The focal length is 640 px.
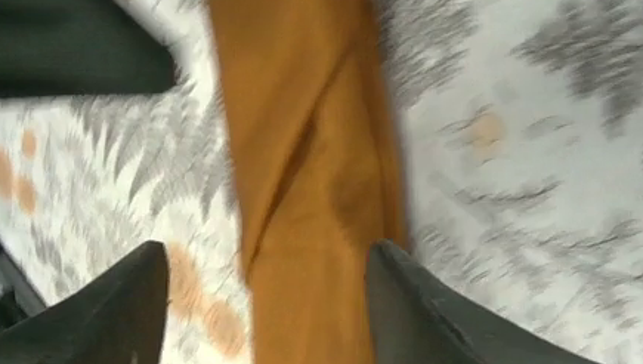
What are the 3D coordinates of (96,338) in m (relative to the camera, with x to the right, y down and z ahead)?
(-0.031, 0.022, 0.086)

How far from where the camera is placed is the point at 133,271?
0.12m

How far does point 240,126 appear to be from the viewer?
10.14 inches

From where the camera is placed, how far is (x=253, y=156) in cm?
25.5

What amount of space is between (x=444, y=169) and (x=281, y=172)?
0.06 m

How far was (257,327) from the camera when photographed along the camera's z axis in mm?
271

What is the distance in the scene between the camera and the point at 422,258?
241mm

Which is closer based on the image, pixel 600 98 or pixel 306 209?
pixel 600 98

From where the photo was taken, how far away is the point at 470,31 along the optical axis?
0.22 m

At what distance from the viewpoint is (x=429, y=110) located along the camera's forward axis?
23.1cm

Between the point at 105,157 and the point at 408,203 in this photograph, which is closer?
the point at 408,203

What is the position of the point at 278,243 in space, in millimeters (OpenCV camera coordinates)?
(-17, 24, 251)

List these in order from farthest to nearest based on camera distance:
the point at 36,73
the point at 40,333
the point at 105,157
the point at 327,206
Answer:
1. the point at 105,157
2. the point at 327,206
3. the point at 36,73
4. the point at 40,333

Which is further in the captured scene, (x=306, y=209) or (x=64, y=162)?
(x=64, y=162)

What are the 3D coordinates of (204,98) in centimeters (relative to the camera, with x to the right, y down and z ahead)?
(-5.7, -4.1, 30.7)

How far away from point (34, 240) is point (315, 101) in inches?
12.07

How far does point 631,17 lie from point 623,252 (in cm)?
6.8

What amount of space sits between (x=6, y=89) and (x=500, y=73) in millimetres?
155

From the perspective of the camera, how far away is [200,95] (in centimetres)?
30.9

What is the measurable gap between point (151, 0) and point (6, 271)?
0.28 metres

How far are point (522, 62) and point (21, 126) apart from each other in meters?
0.36

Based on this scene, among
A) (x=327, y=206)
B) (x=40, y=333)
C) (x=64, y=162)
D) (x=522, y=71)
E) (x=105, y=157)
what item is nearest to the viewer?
(x=40, y=333)

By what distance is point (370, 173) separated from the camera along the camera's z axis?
230mm
